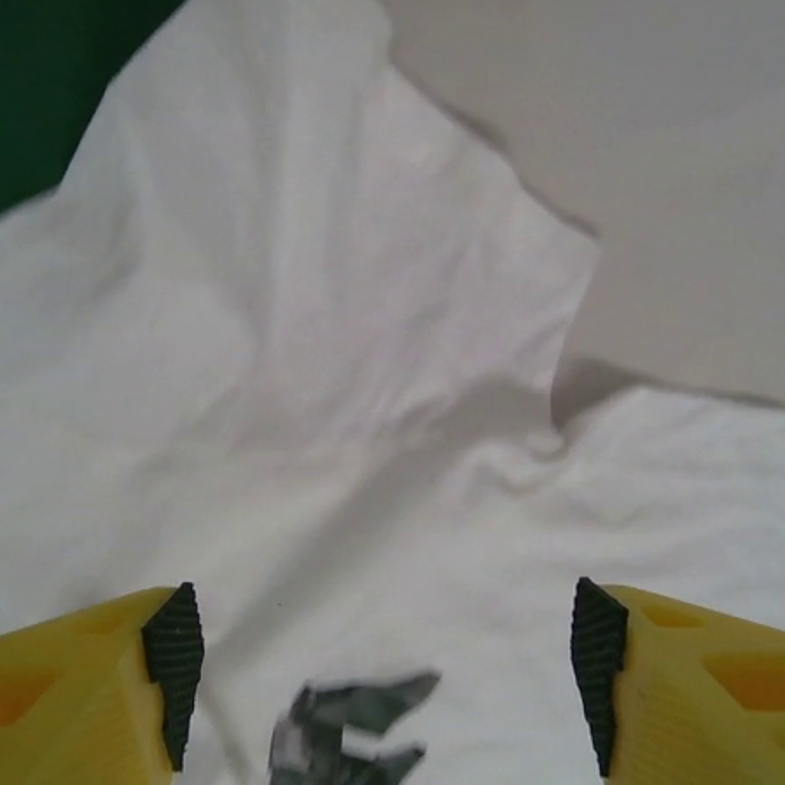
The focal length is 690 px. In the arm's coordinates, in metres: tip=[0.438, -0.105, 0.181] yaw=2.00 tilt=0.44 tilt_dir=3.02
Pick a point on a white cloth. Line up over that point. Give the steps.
White cloth: pixel (245, 366)
Spot straight below the gripper: (276, 430)
Error right in the image ≈ -0.011 m
Error up in the image ≈ 0.024 m
Image right, in the arm's axes = (cos(yaw), sin(yaw)) = (cos(2.00), sin(2.00)) = (-0.416, 0.909)
Image up, in the arm's axes = (-sin(yaw), cos(yaw)) = (-0.909, -0.416)
Move = error right × image right + error up × image up = -0.011 × (-0.416, 0.909) + 0.024 × (-0.909, -0.416) = (-0.017, -0.020) m
New position = tip + move = (0.438, -0.105) + (-0.017, -0.020) = (0.421, -0.125) m
Distance to move = √((-0.017)² + (-0.020)²) = 0.026 m
Lined up to begin with (within 0.02 m)? 0.026 ≥ 0.02, so no
